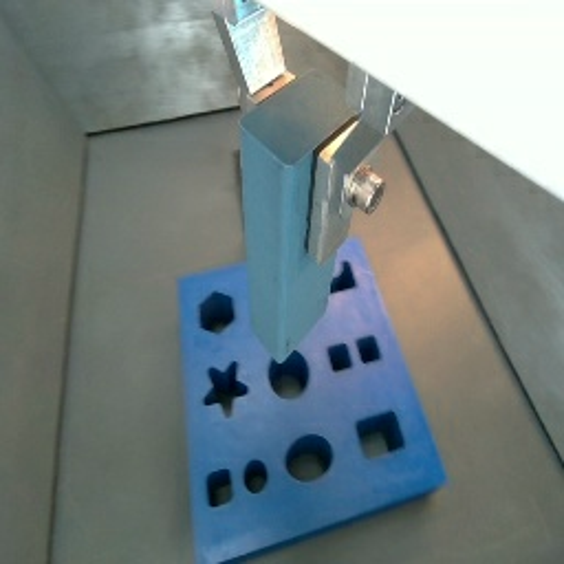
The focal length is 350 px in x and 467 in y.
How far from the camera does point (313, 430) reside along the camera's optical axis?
328 mm

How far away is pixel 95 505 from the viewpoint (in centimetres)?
34.4

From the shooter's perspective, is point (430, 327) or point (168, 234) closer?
point (430, 327)

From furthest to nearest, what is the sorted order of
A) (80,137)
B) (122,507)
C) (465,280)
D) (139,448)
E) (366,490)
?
1. (80,137)
2. (465,280)
3. (139,448)
4. (122,507)
5. (366,490)

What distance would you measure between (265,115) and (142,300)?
376mm

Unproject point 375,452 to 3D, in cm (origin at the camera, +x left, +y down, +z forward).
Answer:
(-10.6, 13.3, 36.2)

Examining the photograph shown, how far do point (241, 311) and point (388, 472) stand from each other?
191 mm

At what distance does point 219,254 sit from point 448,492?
13.67 inches

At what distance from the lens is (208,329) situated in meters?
0.424

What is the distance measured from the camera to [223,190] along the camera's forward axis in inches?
21.36

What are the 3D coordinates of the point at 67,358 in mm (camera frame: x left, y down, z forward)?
(253, 67, 417)

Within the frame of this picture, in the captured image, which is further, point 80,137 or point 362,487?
point 80,137

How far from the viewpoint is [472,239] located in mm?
471

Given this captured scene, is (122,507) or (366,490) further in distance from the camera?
(122,507)

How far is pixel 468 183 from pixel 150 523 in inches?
20.19

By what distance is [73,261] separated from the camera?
0.480 metres

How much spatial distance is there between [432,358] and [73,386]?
0.427 metres

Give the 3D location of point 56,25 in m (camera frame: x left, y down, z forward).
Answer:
(0.346, -0.307, 0.540)

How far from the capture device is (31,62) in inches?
21.86

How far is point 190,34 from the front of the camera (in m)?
0.593

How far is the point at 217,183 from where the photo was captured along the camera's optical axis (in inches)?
21.63

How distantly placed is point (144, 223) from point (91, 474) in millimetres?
267

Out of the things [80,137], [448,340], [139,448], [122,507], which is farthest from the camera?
[80,137]
